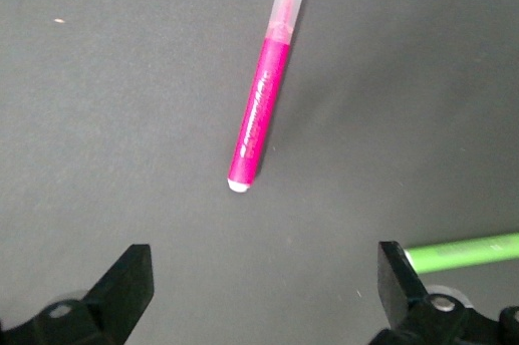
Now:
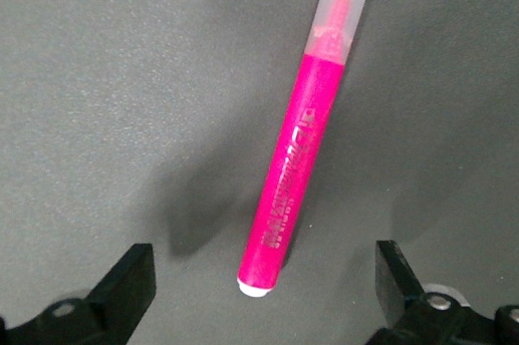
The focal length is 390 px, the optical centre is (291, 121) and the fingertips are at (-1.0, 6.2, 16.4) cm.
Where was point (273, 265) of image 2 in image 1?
[250, 168]
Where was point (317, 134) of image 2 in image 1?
[274, 87]
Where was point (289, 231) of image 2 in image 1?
[260, 148]
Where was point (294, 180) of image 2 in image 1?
[260, 114]
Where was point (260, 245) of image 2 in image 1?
[241, 155]
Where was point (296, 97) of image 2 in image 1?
[260, 64]
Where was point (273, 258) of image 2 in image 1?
[251, 164]
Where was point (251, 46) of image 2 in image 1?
[233, 34]
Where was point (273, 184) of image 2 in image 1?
[248, 116]
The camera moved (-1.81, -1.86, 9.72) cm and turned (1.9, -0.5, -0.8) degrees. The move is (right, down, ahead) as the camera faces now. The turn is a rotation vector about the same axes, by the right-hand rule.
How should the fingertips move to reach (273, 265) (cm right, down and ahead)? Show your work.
Match in image 1: (250, 168)
Lens distortion: small
Corrected for the turn = (250, 168) rotated by (-1.9, 0.5, 0.8) degrees = (253, 181)
Disparity in y = 181 − 265 = -84 px
Pixels from centre = 181 − 121 = 60 px
Depth = (focal length × move down − pixels from centre × move ahead) ÷ disparity = (390 × (-1.86) − 60 × 9.72) ÷ (-84) = (-725.4 − 583.2) ÷ (-84) = -1308.6 ÷ (-84) = 15.6 cm
Right of the camera = (x − centre x) × depth ÷ focal length = (273 − 291) × 15.6 ÷ 390 = -0.7 cm
Down from the camera = (y − centre y) × depth ÷ focal length = (265 − 121) × 15.6 ÷ 390 = 5.8 cm
From the fingertips = (right, down, depth) − fingertips = (-0.7, 5.8, 15.6) − (-1.0, 6.2, 16.4) = (0.3, -0.4, -0.8) cm
Between the fingers? yes
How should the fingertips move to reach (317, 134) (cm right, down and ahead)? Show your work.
Match in image 1: (274, 87)
Lens distortion: small
Corrected for the turn = (274, 87) rotated by (-1.9, 0.5, 0.8) degrees = (278, 100)
Disparity in x = 278 − 317 = -39 px
Pixels from centre = 278 − 291 = -13 px
Depth = (focal length × move right − pixels from centre × move ahead) ÷ disparity = (390 × (-1.81) − (-13) × 9.72) ÷ (-39) = (-705.9 − (-126.36)) ÷ (-39) = -579.54 ÷ (-39) = 14.9 cm
Right of the camera = (x − centre x) × depth ÷ focal length = (317 − 291) × 14.9 ÷ 390 = 1.0 cm
Down from the camera = (y − centre y) × depth ÷ focal length = (134 − 121) × 14.9 ÷ 390 = 0.5 cm
From the fingertips = (right, down, depth) − fingertips = (1.0, 0.5, 14.9) − (-1.0, 6.2, 16.4) = (2.0, -5.7, -1.5) cm
Between the fingers? no
